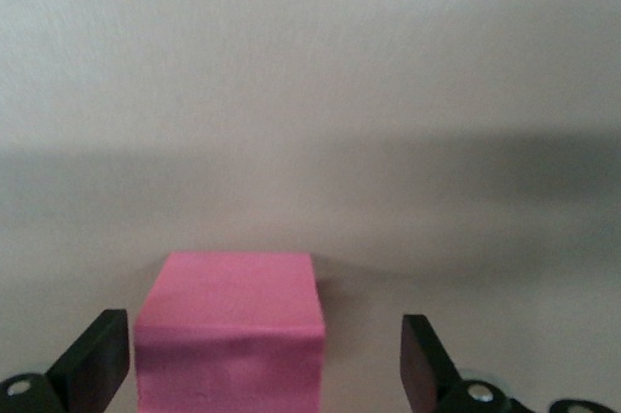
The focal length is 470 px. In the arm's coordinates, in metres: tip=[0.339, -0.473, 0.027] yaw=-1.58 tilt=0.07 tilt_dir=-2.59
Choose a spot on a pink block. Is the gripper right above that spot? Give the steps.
Pink block: pixel (229, 350)
Going straight down, the gripper lands at: (265, 337)
Offset right in the image: about -0.010 m
Offset up in the image: about 0.010 m, ignoring height (the point only appears below the landing spot because of the viewpoint)
Image right, in the arm's axes = (cos(yaw), sin(yaw)) = (cos(-1.58), sin(-1.58)) = (-0.009, -1.000)
Image up, in the arm's axes = (-sin(yaw), cos(yaw)) = (1.000, -0.009)
Move = offset right * image right + offset up * image up = -0.010 * (-0.009, -1.000) + 0.010 * (1.000, -0.009) = (0.010, 0.010) m
New position = tip + move = (0.339, -0.473) + (0.010, 0.010) = (0.349, -0.463) m
Length of the move = sqrt(0.010^2 + 0.010^2) = 0.014 m
Lined up (within 0.02 m)? 0.014 < 0.02, so yes
